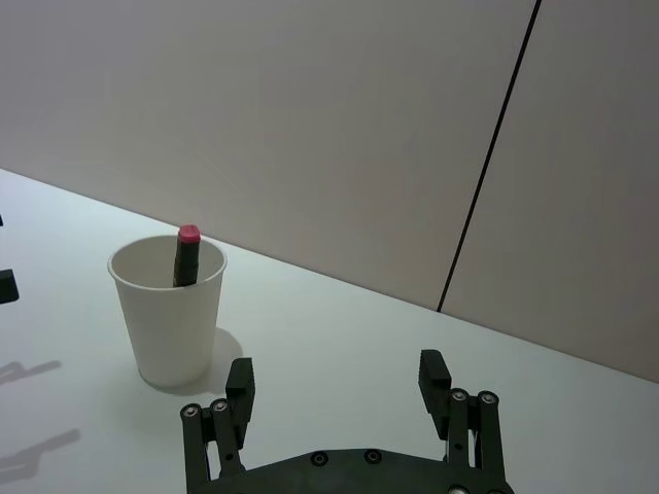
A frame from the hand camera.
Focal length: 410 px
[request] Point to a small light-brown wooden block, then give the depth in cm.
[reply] This image doesn't seem to have a small light-brown wooden block in it.
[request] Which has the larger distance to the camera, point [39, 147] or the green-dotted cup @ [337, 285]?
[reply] I don't see any green-dotted cup in this image.
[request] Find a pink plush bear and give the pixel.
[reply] I can't see the pink plush bear here.
